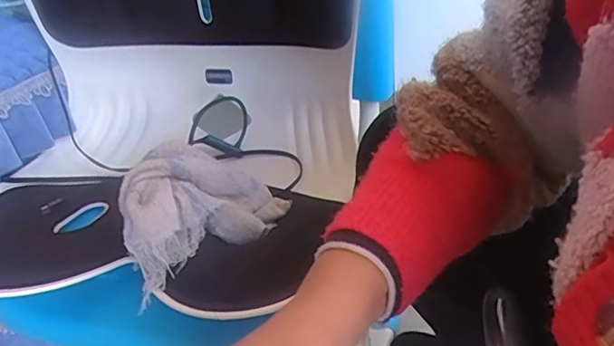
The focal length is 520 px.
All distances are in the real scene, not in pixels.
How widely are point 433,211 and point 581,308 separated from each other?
0.321 feet

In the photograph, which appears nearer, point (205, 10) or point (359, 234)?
point (359, 234)

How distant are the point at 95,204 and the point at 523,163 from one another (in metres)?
0.464

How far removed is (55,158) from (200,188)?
0.266 metres

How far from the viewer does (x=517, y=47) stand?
0.965 ft

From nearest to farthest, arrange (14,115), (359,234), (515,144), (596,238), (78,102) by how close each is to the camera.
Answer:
(596,238) < (359,234) < (515,144) < (14,115) < (78,102)

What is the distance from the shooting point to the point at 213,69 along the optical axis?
0.683 m

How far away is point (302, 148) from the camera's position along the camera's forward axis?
2.148ft

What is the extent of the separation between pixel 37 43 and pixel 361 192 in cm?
49.3

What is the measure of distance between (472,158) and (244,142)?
395 millimetres

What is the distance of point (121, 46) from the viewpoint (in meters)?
0.659

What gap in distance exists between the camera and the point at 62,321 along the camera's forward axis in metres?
0.463

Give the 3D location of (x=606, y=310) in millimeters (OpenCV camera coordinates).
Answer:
(126, 58, 221)

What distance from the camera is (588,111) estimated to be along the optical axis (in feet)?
0.881

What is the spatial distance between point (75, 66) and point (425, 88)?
480 mm

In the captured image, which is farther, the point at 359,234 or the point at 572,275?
the point at 359,234

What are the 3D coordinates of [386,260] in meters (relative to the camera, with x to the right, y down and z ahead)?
(0.043, 0.047, 0.284)

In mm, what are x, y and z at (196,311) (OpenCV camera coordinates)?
(-85, 107, 406)

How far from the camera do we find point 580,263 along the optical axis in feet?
0.793

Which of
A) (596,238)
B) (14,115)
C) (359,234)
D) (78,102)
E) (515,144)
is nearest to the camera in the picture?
(596,238)

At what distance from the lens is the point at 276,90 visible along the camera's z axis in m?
0.661

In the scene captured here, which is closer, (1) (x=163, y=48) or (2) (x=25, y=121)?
(2) (x=25, y=121)

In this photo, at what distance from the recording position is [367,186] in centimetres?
33.8
